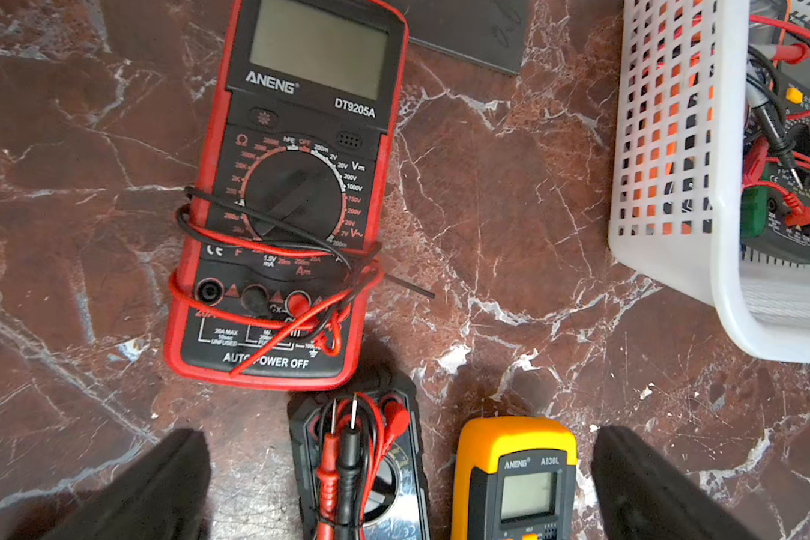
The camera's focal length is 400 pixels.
Query: What's the spacing between the jaw tips and the red ANENG meter at (275, 277)?
A. 10.7 centimetres
B. 17.7 centimetres
C. 29.2 centimetres
Result: A
